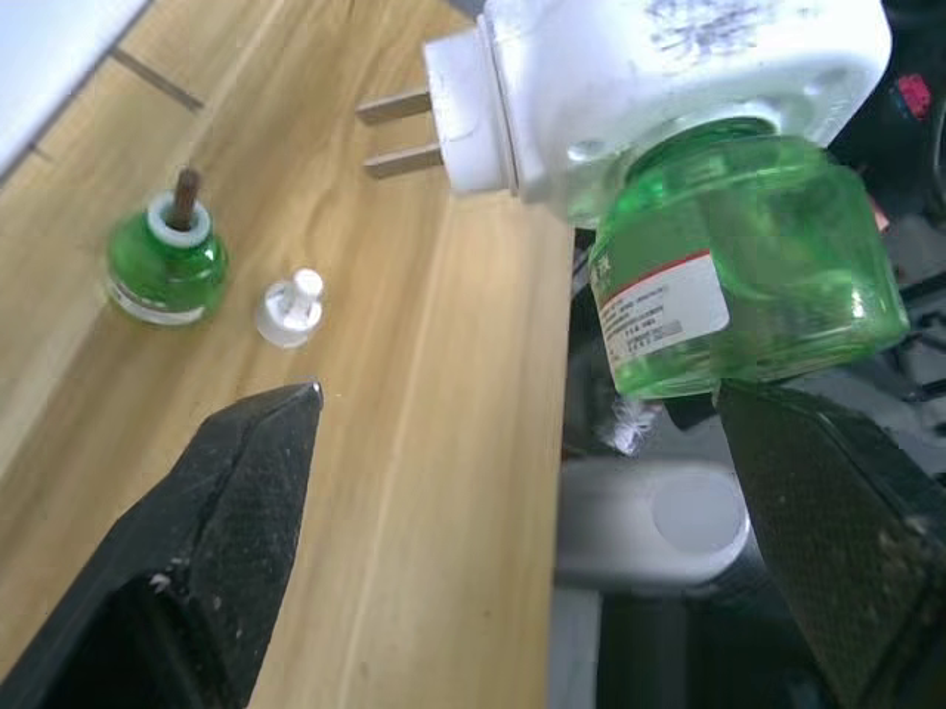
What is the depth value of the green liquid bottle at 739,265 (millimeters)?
89
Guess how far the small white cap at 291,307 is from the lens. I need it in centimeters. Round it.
26
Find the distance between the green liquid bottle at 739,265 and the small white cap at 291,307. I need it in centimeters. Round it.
21
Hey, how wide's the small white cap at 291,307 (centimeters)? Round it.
3
